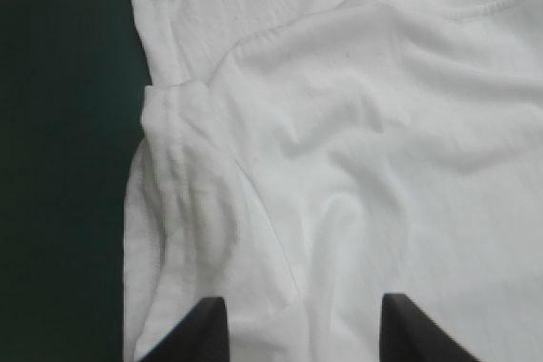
Is the T-shirt at [373, 148] right of the gripper or left of it? Answer: Right
How far must you still advance to be level with the T-shirt at [373, 148] (cm)? No need to be exact. Answer: Approximately 17 cm
